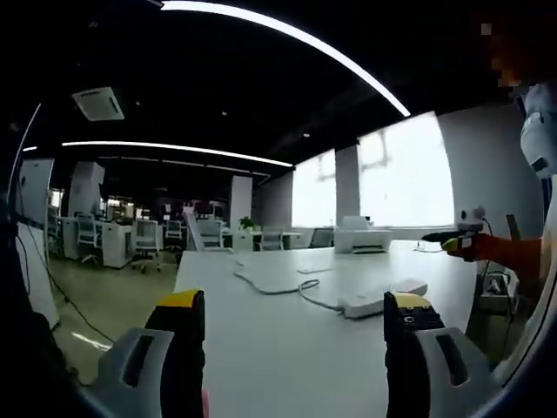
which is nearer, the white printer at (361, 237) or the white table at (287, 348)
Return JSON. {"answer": "white table"}
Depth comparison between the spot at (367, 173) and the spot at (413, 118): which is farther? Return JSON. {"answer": "spot at (367, 173)"}
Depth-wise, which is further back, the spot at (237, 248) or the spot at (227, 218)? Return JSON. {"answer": "spot at (227, 218)"}
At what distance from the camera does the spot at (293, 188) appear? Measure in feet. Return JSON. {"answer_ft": 17.0}
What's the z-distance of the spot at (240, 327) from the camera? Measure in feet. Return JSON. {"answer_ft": 0.8}
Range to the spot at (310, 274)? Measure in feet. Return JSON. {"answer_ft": 2.1}
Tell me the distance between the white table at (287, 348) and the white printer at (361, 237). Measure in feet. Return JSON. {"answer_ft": 3.6}
